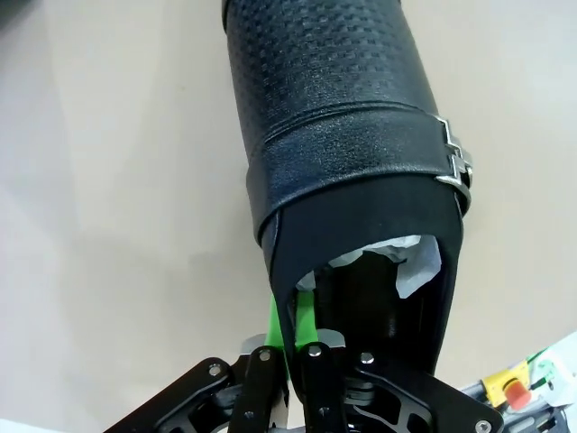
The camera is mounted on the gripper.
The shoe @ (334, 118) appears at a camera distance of 92 mm.
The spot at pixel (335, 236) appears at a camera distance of 89 mm.
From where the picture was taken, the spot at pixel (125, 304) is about 205 mm away.
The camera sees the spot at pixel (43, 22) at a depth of 133 mm.
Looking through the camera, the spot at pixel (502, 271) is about 209 mm away.
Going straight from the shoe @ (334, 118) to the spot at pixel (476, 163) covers 136 mm.
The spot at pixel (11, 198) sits 172 mm from the camera.
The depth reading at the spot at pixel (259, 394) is 84 mm.
